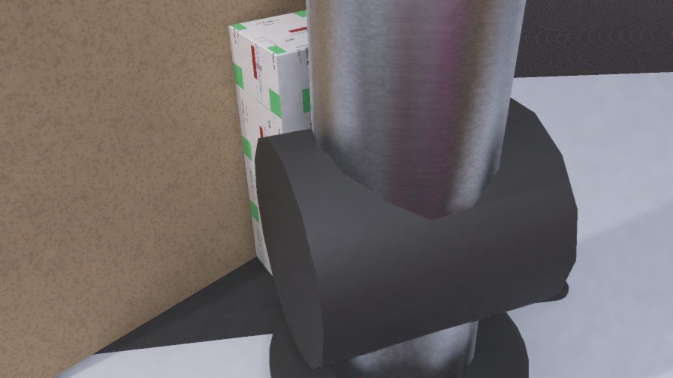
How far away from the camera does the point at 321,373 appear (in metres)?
0.321

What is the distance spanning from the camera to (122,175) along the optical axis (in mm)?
352

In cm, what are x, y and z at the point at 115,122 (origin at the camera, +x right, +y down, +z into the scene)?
(-12.2, -3.7, 33.6)

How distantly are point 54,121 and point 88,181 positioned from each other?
4.1 centimetres

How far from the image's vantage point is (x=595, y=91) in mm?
709

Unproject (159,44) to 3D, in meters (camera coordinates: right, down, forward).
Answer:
(-0.098, -0.080, 0.338)

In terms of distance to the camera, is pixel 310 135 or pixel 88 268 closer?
pixel 310 135

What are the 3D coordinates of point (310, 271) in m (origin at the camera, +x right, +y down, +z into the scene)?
(-0.010, 0.032, 0.235)

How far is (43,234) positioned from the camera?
12.96 inches

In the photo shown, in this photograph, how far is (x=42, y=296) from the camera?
0.342 metres

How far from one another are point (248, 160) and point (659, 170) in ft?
1.265

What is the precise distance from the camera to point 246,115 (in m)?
0.385

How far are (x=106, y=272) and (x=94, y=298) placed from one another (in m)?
0.018

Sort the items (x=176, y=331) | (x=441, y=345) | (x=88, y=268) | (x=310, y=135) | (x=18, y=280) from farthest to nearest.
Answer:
(x=176, y=331)
(x=88, y=268)
(x=18, y=280)
(x=441, y=345)
(x=310, y=135)

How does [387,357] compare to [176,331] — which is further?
[176,331]

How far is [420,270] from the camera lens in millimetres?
242

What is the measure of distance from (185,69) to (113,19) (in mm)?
53

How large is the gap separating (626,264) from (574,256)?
0.693ft

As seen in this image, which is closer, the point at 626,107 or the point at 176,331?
the point at 176,331

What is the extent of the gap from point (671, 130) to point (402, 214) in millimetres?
501

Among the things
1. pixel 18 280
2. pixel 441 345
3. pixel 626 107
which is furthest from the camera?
pixel 626 107

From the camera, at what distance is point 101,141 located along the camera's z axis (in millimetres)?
334

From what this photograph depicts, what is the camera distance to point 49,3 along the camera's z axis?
28.8cm
